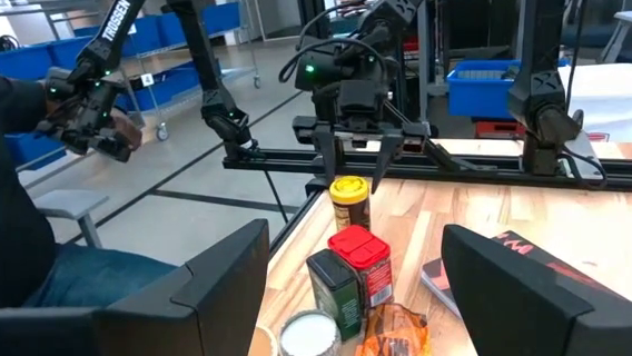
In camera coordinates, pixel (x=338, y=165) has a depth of 70.9 centimeters.
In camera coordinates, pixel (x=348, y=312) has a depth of 36.5 centimeters.
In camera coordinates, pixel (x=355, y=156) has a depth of 73.3 centimeters.
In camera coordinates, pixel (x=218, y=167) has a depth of 263.4 centimeters.
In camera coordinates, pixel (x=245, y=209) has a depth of 205.1 centimeters.
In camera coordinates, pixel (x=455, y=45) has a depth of 274.6 centimeters.
